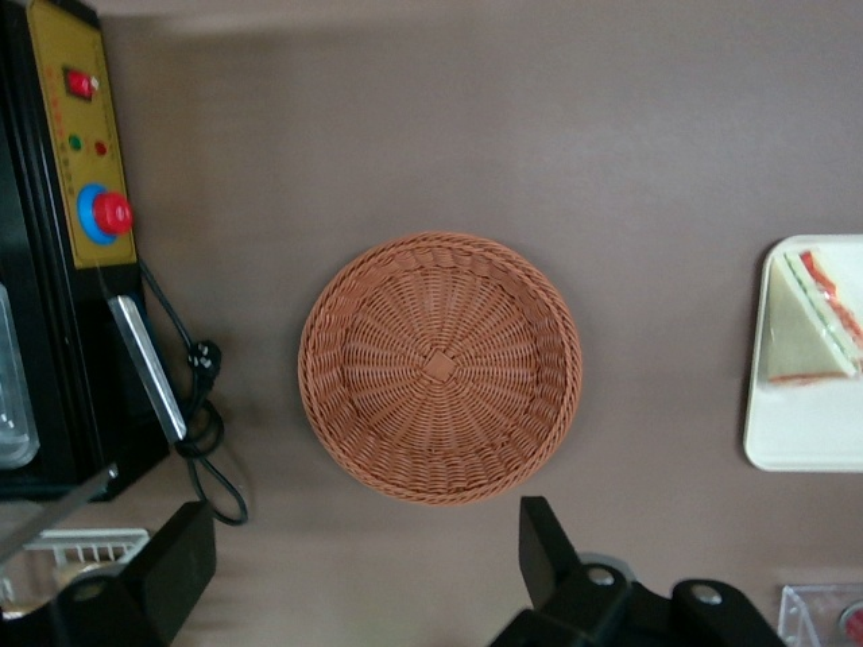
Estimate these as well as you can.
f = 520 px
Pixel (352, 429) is 3 cm above the work surface.
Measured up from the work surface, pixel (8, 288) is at 14 cm.
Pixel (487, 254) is 6 cm above the work surface.
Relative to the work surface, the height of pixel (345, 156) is 0 cm.
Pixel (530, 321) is 2 cm above the work surface.
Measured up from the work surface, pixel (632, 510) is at 0 cm.
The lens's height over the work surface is 58 cm.
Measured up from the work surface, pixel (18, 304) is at 14 cm.
